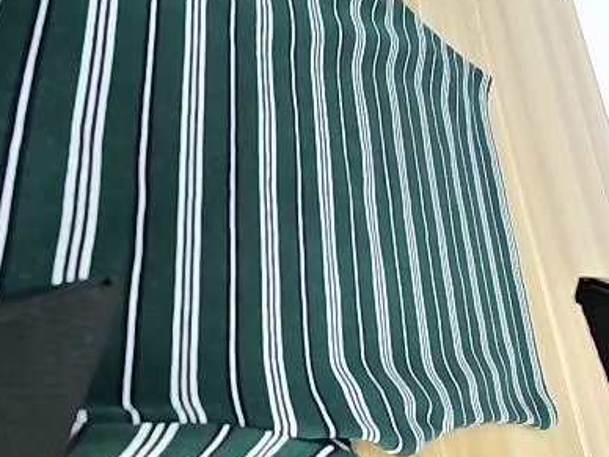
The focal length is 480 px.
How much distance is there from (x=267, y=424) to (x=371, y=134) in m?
0.184

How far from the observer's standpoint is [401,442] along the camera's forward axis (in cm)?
21.1

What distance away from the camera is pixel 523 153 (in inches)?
18.66

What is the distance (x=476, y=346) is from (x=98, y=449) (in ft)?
0.792

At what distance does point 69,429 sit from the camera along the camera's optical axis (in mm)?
81

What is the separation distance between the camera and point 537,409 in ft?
1.090

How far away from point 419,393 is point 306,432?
0.086m

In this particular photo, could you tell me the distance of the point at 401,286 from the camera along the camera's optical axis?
10.42 inches

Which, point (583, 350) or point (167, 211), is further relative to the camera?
point (583, 350)

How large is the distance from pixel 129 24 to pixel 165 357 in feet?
0.399

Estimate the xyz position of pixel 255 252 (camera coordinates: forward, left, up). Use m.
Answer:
(0.193, 0.020, -0.010)

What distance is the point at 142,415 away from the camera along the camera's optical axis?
0.144m

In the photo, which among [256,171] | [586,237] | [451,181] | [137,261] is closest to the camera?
[137,261]

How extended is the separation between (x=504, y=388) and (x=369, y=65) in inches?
8.96

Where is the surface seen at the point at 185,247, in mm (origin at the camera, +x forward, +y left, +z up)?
(170, 42, -7)

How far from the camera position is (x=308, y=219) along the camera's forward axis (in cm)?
22.4

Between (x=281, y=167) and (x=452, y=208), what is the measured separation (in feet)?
0.544

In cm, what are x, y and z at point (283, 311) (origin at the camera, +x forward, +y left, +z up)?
(19.4, 0.9, -3.4)

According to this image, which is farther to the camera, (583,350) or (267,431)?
(583,350)

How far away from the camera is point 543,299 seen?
40.7 cm

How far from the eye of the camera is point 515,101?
0.505m

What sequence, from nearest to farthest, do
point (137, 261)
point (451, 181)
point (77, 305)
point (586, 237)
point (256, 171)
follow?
point (77, 305), point (137, 261), point (256, 171), point (451, 181), point (586, 237)

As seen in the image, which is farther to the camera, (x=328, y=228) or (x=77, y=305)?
(x=328, y=228)
